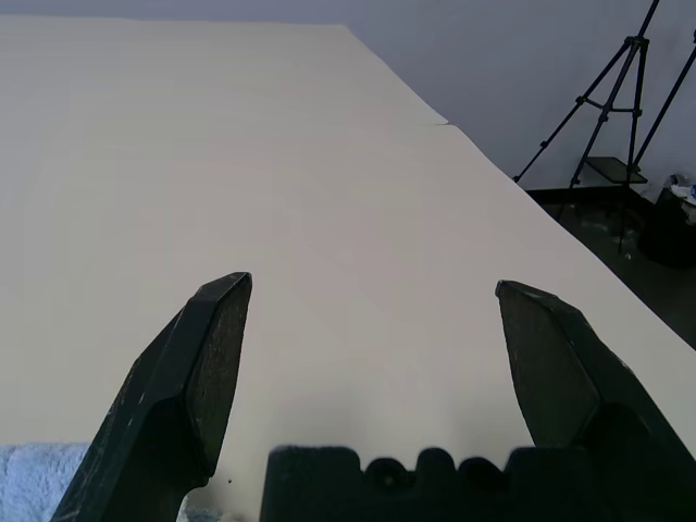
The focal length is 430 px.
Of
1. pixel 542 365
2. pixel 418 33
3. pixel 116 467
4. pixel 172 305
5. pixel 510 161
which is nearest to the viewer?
pixel 116 467

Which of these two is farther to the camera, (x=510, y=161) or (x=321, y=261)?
(x=510, y=161)

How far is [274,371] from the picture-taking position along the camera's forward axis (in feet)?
0.74

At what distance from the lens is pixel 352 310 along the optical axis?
0.27 metres

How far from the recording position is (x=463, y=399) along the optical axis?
0.735 feet

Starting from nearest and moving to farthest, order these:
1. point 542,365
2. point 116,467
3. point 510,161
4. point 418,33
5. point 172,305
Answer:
point 116,467 → point 542,365 → point 172,305 → point 418,33 → point 510,161

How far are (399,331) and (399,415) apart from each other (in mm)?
56

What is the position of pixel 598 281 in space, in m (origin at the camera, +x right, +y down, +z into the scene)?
(0.193, 0.015, 0.319)

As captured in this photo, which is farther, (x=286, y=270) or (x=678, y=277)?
(x=678, y=277)

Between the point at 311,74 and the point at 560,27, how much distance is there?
133.4cm

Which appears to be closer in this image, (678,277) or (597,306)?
(597,306)

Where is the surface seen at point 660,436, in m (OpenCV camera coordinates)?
(0.051, 0.028, 0.068)

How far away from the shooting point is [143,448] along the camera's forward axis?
71 mm

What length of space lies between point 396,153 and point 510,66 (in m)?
1.38

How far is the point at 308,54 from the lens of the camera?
69.2 cm

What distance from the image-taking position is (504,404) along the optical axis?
0.23 metres

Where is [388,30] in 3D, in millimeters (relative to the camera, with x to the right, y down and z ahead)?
(149, -715, 1325)

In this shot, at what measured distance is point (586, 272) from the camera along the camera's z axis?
0.33 metres

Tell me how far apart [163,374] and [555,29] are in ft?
6.01

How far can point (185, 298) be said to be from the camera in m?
0.26

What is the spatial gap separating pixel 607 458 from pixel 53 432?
21.0 cm

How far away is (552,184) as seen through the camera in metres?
2.12

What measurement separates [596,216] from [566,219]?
0.17 meters
